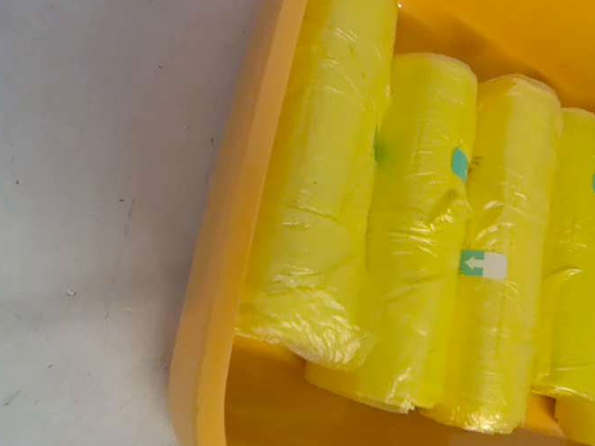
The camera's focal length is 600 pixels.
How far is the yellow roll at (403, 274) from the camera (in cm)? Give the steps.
Physical span ≈ 12.9 cm
Edges: (368, 402), (462, 65)
Span in the image = √((462 − 368)² + (402 − 65)²) = 350 px
Depth = focal length × physical span ÷ span in the image = 600 × 12.9 ÷ 350 = 22.1 cm
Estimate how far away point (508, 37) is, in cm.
31.2
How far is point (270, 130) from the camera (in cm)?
17.1
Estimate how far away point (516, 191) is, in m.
0.249
